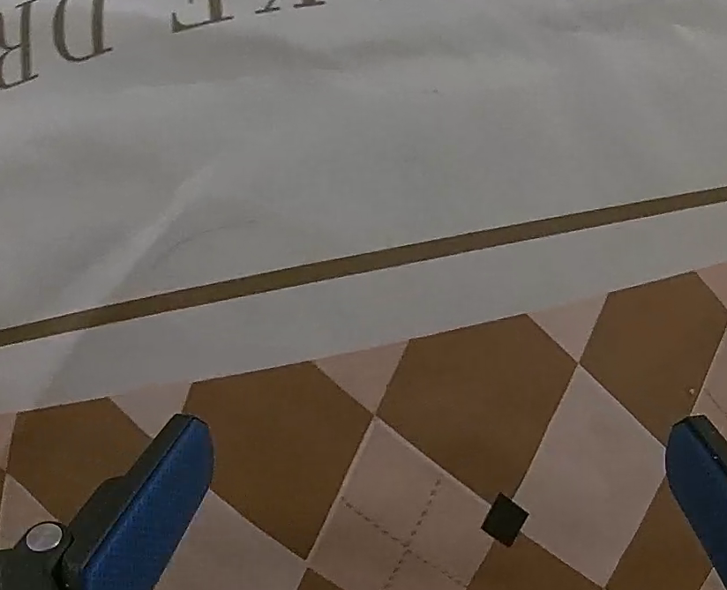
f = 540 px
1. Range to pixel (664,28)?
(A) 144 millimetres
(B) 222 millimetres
A
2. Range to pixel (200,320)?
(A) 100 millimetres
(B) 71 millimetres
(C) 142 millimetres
C
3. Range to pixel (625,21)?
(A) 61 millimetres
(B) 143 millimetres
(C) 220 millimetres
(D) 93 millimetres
B
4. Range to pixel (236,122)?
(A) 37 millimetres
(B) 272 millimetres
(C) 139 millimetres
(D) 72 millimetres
C
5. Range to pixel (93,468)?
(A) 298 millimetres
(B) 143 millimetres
B
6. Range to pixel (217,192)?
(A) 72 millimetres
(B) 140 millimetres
B
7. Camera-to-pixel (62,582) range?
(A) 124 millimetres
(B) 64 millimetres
B
